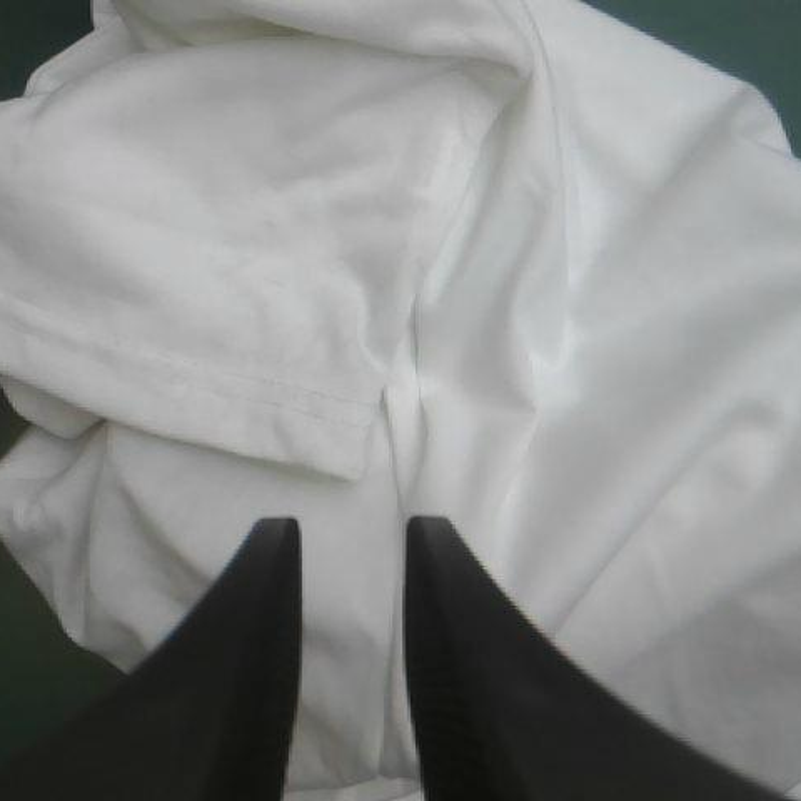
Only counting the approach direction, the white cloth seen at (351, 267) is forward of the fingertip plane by 127 mm.
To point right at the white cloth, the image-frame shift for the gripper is up.
